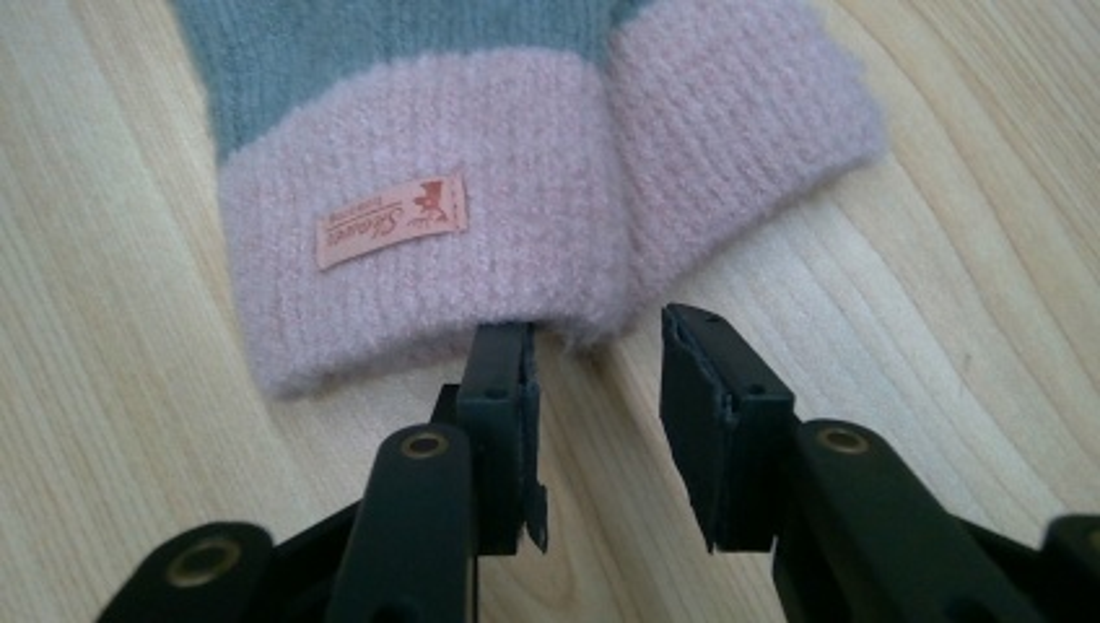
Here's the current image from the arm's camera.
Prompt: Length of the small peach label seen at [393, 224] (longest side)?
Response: about 3.2 cm

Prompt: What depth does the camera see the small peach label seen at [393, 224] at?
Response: about 11.2 cm

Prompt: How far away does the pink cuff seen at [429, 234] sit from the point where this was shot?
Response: about 11.0 cm

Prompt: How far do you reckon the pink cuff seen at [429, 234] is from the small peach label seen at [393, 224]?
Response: about 0.8 cm

